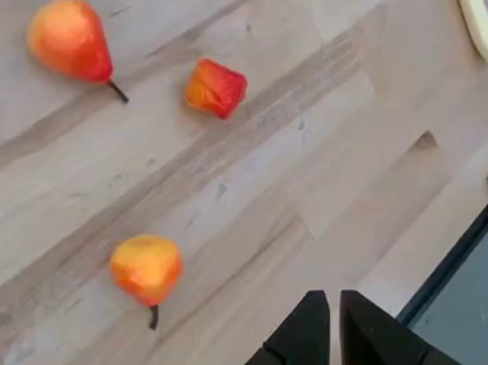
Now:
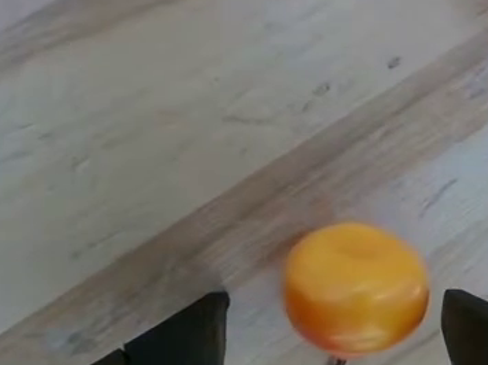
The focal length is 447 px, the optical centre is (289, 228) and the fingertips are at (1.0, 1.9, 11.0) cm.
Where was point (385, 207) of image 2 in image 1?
[164, 229]
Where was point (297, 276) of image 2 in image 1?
[116, 261]
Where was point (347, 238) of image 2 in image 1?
[139, 241]
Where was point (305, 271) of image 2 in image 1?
[120, 255]
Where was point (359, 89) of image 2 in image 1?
[136, 175]
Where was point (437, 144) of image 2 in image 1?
[184, 195]
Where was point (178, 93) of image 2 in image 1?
[43, 187]
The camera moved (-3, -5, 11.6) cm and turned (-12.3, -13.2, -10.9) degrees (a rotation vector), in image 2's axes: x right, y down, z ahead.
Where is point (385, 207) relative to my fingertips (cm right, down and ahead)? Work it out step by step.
Match in image 1: (164, 229)
Lens distortion: small
With the camera's turn undone = (164, 229) rotated by (12.3, 13.2, 10.9) degrees = (279, 119)
Parallax in x = 279 - 385 = -106 px
Pixels from centre = 279 - 289 = -10 px
Depth = (focal length * move right - pixels from centre * move ahead) / parallax = (447 * (-3) - (-10) * 11.6) / (-106) = (-1341 - (-116)) / (-106) = -1225 / (-106) = 11.6 cm
Right of the camera = (x - centre x) * depth / focal length = (385 - 289) * 11.6 / 447 = 2.5 cm
Down from the camera = (y - centre y) * depth / focal length = (207 - 228) * 11.6 / 447 = -0.5 cm
Offset = (right, down, depth) - fingertips = (2.5, -0.5, 11.6) - (1.0, 1.9, 11.0) = (1.5, -2.4, 0.6) cm
Is that point where the fingertips would close? no
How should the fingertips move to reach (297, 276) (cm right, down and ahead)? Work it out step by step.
Match in image 1: (116, 261)
Lens distortion: small
With the camera's turn undone = (116, 261) rotated by (12.3, 13.2, 10.9) degrees = (231, 143)
Parallax in y = 143 - 276 = -133 px
Pixels from centre = 143 - 228 = -85 px
Depth = (focal length * move down - pixels from centre * move ahead) / parallax = (447 * (-5) - (-85) * 11.6) / (-133) = (-2235 - (-986)) / (-133) = -1249 / (-133) = 9.4 cm
Right of the camera = (x - centre x) * depth / focal length = (297 - 289) * 9.4 / 447 = 0.2 cm
Down from the camera = (y - centre y) * depth / focal length = (276 - 228) * 9.4 / 447 = 1.0 cm
Offset = (right, down, depth) - fingertips = (0.2, 1.0, 9.4) - (1.0, 1.9, 11.0) = (-0.8, -0.9, -1.6) cm
Is that point where the fingertips would close? maybe
